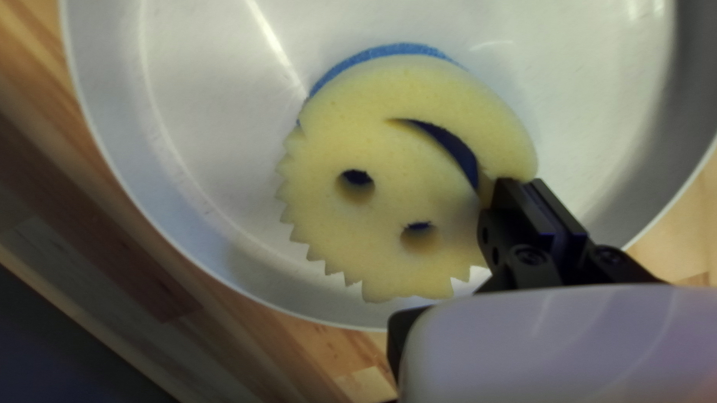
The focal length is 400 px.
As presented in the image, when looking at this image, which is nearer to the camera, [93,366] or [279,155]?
[279,155]

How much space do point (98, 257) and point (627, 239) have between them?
0.914ft

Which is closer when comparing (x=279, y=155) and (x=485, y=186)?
(x=485, y=186)

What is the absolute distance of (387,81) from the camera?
0.136 metres

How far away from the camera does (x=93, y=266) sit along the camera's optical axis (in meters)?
0.233

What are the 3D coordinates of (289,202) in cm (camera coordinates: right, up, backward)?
(-2.8, 0.4, -16.6)

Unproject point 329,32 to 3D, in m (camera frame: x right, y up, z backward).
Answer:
(-0.011, 0.072, -0.160)

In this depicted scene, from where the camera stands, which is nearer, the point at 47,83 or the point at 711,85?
the point at 711,85

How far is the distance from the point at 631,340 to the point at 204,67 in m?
0.170

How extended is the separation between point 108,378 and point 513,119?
33.7 centimetres

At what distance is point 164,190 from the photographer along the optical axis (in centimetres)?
18.8

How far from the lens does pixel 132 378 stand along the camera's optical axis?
30.2 cm

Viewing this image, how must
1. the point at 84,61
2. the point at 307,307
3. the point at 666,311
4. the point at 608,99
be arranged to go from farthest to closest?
the point at 307,307 → the point at 608,99 → the point at 84,61 → the point at 666,311

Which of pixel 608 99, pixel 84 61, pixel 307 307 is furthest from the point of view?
pixel 307 307

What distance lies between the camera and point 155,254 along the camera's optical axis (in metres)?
0.228

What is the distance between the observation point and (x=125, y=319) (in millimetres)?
257

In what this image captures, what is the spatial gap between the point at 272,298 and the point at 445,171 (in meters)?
0.118

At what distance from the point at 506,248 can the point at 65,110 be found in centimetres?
19.8

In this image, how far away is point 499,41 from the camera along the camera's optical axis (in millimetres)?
161

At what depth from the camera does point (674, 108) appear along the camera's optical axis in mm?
168

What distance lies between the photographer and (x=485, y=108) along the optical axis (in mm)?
136

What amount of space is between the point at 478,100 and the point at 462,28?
42mm

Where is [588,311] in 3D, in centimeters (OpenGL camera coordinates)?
(4.3, -1.9, -7.4)
